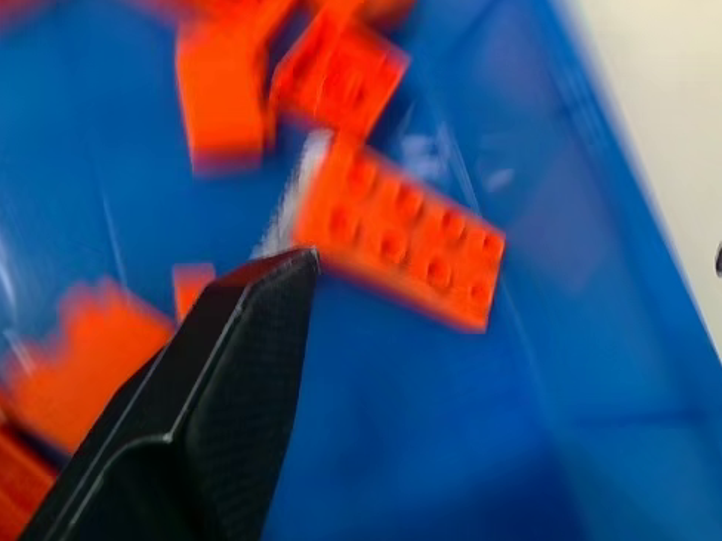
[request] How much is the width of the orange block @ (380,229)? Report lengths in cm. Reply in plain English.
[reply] In reality, the orange block @ (380,229) is 3.1 cm wide.
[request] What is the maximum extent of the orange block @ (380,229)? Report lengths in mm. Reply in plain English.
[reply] In real life, the orange block @ (380,229) is about 60 mm long.
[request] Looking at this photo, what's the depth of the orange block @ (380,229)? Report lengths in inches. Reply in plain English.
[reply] The range from the camera to the orange block @ (380,229) is 6.1 in.
